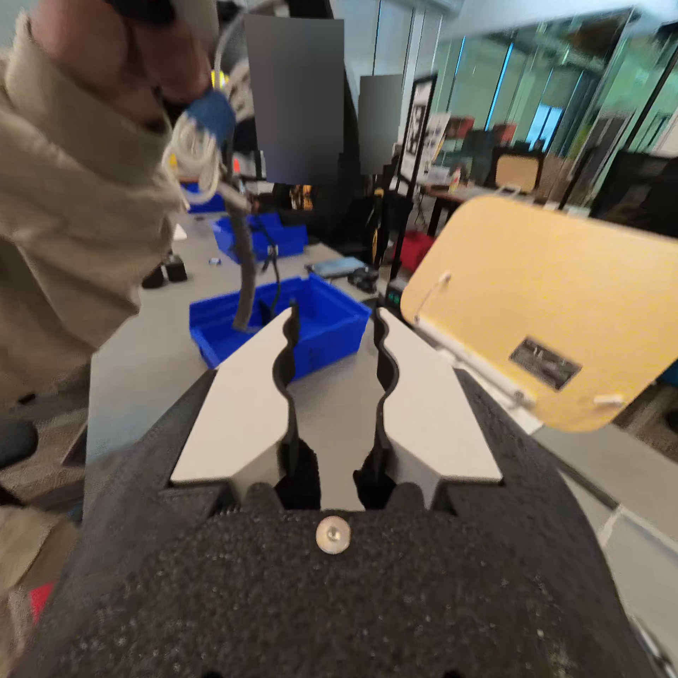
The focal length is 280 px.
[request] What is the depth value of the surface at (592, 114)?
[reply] about 433.8 cm
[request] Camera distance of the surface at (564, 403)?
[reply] about 34.4 cm
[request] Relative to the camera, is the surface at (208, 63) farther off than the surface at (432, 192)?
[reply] no
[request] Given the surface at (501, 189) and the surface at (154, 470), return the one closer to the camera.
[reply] the surface at (154, 470)
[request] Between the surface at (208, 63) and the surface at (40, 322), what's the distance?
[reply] about 29.9 cm
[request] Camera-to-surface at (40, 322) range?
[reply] about 29.9 cm
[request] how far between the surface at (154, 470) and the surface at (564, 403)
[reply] about 42.4 cm
